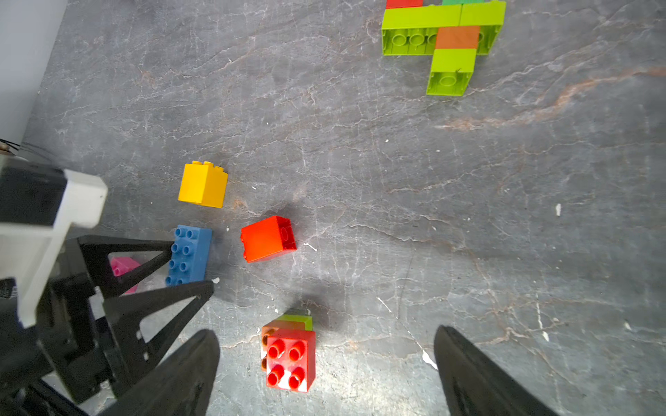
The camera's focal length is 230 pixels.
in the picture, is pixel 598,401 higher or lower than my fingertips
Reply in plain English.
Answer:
In the picture, pixel 598,401 appears lower than the fingertips.
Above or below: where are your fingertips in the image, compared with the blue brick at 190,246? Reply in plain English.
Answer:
The fingertips appear below the blue brick at 190,246 in the image.
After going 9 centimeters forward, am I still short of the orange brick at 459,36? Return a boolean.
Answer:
true
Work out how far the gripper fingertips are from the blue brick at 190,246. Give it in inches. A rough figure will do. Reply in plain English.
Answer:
From the fingertips, the distance to the blue brick at 190,246 comes to 8 inches.
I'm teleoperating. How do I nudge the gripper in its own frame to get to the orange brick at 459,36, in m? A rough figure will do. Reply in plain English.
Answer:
In the gripper's frame, the offset from the fingertips to the orange brick at 459,36 is 0.11 meters right, 0.12 meters up and 0.17 meters forward.
